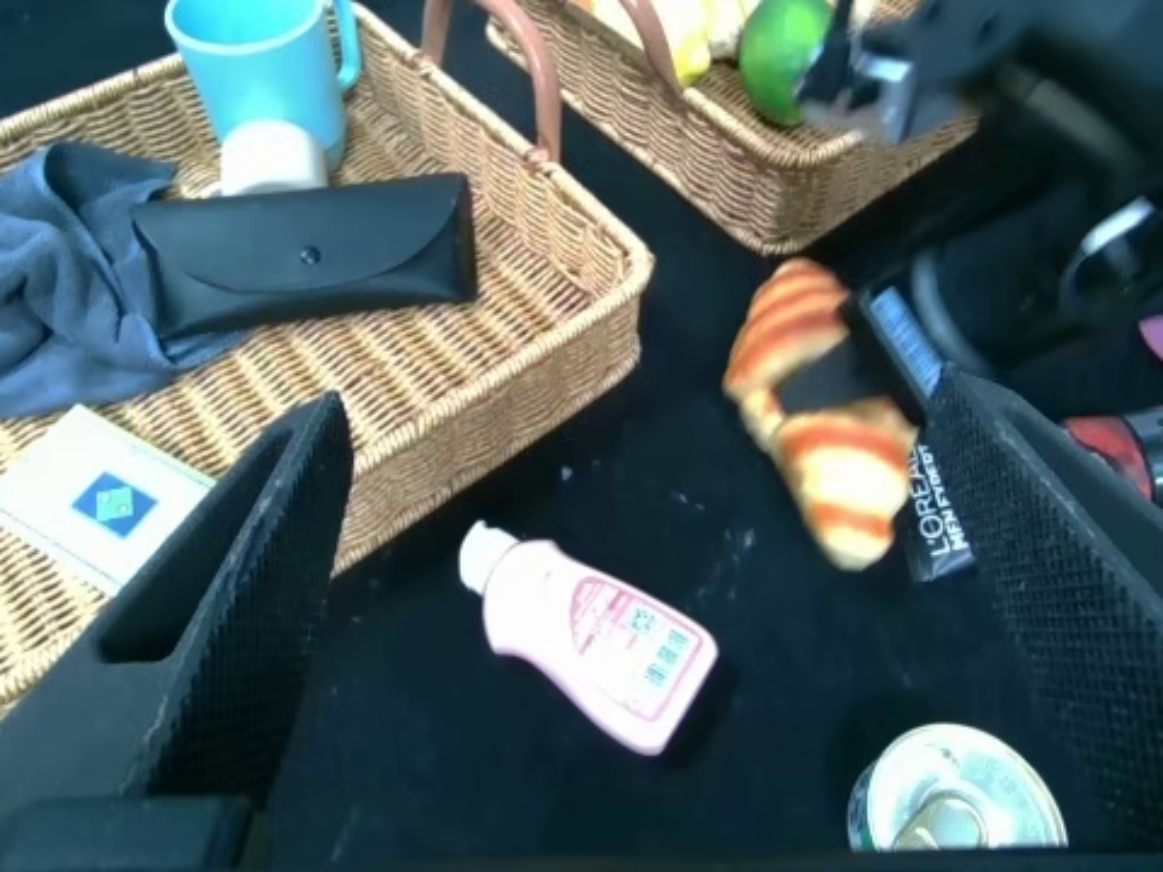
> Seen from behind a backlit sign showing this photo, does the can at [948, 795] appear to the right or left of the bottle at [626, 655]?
left
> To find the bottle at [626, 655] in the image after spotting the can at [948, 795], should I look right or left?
left
